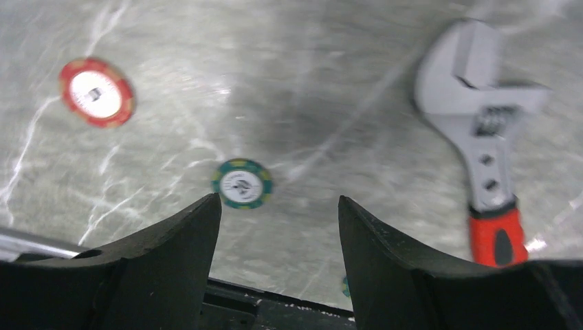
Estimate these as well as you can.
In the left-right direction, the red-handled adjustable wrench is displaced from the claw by 10.4 cm to the right.
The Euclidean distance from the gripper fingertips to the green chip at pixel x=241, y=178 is 5.5 cm.
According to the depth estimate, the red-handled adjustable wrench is 15.6 cm from the camera.
